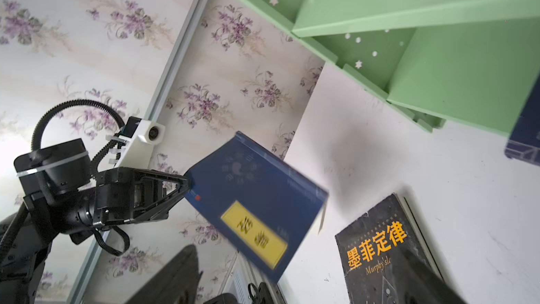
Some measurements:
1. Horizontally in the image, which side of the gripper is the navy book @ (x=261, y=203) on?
left
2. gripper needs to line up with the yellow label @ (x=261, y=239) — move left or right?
left
